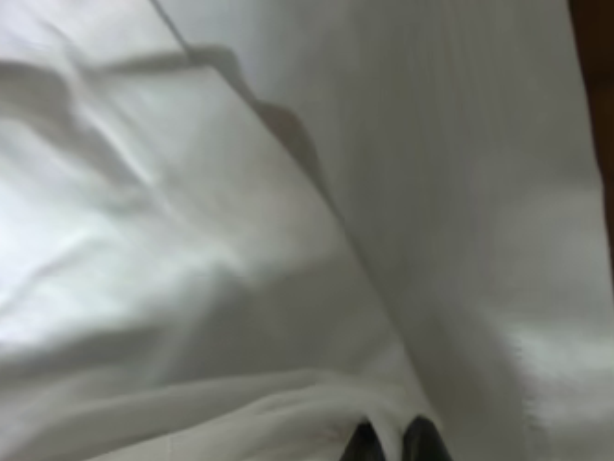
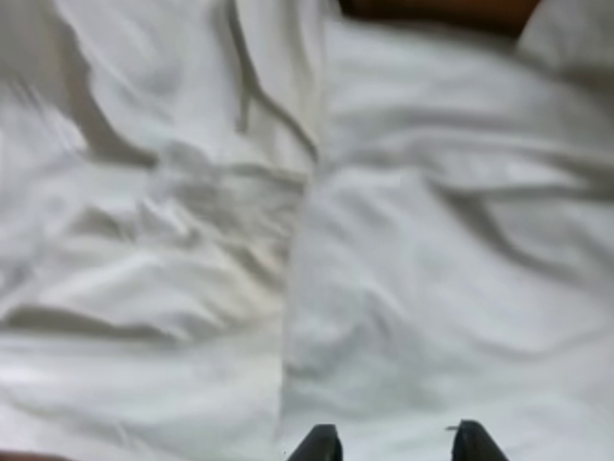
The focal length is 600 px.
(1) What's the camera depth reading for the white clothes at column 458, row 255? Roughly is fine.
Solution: 204 mm
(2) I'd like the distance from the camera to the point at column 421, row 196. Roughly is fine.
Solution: 203 mm
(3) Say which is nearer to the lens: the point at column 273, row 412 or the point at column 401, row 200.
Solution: the point at column 401, row 200
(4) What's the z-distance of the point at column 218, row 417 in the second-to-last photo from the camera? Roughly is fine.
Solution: 141 mm
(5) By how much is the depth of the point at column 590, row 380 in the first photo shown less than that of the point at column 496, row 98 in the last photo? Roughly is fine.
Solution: 72 mm
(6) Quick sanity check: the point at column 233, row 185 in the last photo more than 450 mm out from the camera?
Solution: no
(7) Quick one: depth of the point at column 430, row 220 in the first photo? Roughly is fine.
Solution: 127 mm
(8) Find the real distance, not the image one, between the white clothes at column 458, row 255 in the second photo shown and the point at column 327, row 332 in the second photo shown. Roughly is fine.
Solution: 57 mm
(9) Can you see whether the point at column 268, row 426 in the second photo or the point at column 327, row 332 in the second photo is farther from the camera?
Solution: the point at column 268, row 426 in the second photo
